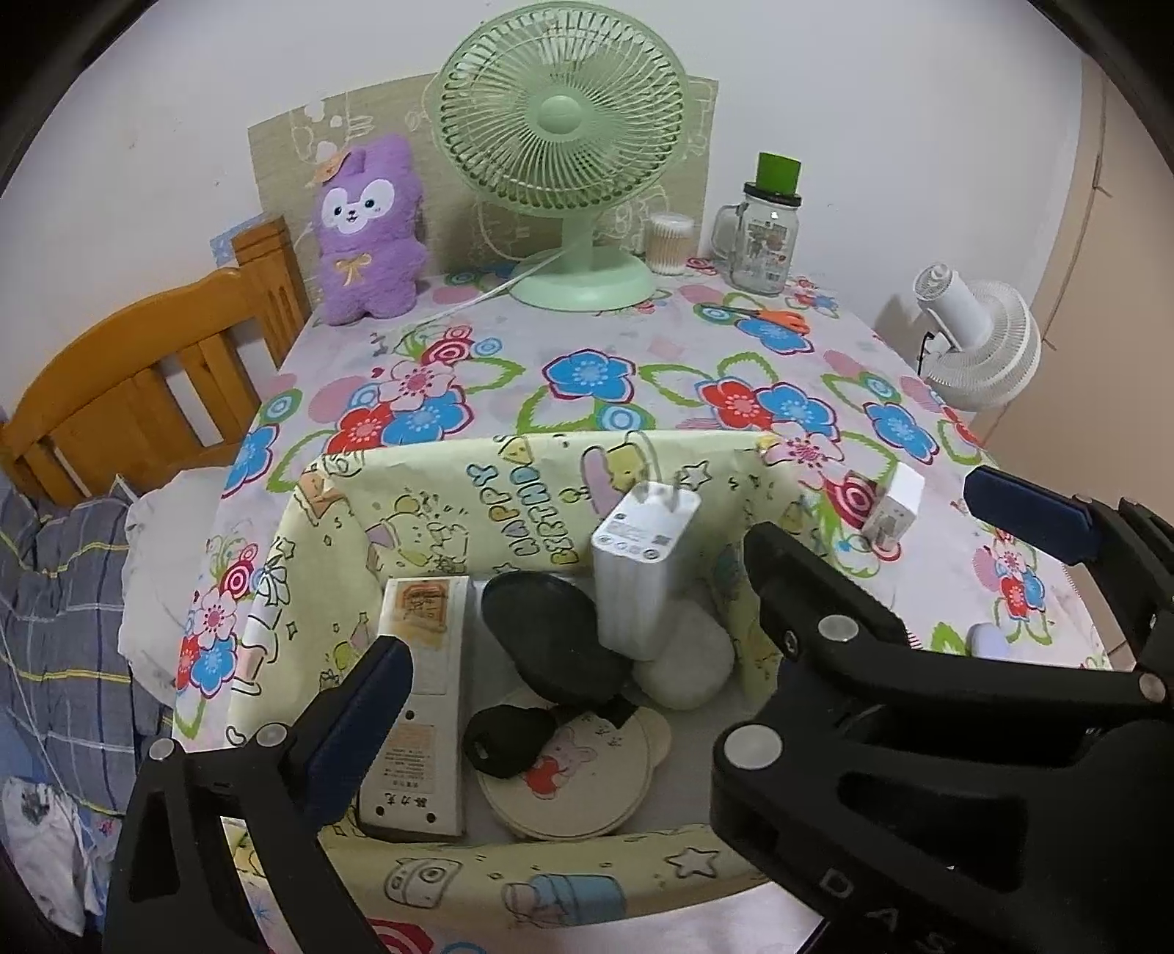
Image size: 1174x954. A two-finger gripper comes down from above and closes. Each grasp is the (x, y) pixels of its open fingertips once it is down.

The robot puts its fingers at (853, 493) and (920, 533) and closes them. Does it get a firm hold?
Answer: Yes

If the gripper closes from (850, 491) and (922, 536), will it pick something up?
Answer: Yes

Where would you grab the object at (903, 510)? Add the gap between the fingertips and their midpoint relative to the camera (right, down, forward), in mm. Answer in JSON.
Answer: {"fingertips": [[861, 496], [914, 531]], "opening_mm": 47, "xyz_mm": [206, 1, 265]}

